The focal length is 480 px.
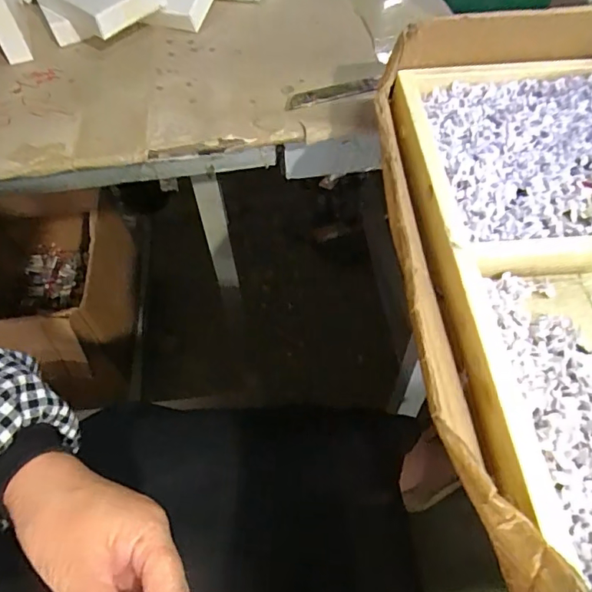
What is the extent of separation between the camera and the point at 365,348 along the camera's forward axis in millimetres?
1106

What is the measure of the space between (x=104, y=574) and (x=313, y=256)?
1013 millimetres

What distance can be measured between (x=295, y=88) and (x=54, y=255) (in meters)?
0.935

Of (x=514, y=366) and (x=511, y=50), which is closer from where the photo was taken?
(x=514, y=366)

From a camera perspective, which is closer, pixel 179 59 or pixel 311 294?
pixel 179 59

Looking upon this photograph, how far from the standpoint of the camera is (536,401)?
211 millimetres

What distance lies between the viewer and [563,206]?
278mm

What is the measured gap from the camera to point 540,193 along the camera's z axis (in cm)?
28.3

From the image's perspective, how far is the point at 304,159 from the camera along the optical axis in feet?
1.266

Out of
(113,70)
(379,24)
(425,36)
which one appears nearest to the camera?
(425,36)

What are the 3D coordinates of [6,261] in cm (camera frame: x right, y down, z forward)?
(-67.9, -8.2, 109.8)

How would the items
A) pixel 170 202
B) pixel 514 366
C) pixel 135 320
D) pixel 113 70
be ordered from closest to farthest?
pixel 514 366
pixel 113 70
pixel 135 320
pixel 170 202

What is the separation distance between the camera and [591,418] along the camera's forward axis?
208 mm

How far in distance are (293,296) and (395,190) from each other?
92.3 centimetres

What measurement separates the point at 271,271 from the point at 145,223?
374mm

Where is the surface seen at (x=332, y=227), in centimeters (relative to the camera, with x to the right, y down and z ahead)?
(9.2, -17.4, 120.2)

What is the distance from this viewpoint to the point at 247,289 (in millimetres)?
1219

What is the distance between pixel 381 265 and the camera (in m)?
1.313

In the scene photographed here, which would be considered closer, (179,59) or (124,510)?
(124,510)

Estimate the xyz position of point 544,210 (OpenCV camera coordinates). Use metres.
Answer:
(0.142, -0.049, 0.276)

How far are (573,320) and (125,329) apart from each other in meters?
0.999

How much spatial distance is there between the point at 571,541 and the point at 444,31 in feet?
0.953

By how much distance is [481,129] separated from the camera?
0.302 metres
